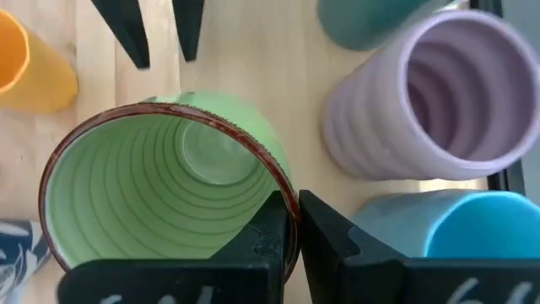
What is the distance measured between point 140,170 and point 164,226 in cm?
3.1

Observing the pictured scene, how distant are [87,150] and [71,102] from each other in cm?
30.4

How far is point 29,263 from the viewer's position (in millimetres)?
276

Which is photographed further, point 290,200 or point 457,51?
point 457,51

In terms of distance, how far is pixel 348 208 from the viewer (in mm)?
232

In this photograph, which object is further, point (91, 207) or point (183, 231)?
point (183, 231)

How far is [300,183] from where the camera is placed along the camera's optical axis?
8.92 inches

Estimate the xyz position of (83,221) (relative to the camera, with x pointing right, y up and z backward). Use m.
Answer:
(-0.075, -0.027, -0.112)

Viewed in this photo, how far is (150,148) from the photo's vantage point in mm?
142

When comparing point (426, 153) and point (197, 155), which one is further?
point (197, 155)

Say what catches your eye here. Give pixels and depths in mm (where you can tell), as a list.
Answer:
- lavender mug [422,96]
- blue mug [456,227]: 192 mm

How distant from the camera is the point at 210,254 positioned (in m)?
0.129

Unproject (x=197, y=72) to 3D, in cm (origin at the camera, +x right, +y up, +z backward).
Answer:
(-5.7, 6.6, -22.1)

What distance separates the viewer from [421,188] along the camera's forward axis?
24.2 centimetres

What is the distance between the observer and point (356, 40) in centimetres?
22.2

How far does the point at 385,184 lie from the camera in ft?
0.782

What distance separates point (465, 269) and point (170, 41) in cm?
39.9

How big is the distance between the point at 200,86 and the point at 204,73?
1.1 centimetres
